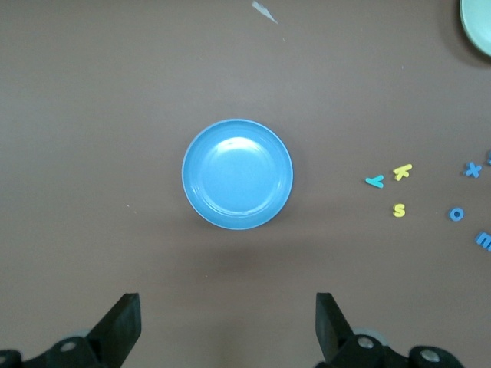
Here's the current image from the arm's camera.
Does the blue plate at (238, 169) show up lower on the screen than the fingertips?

No.

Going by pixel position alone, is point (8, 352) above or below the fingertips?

Point (8, 352) appears below the fingertips in the photo.

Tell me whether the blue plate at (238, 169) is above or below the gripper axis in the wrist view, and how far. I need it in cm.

6.2 cm up in the tool frame.

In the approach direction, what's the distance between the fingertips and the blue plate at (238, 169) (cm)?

38.6 cm.

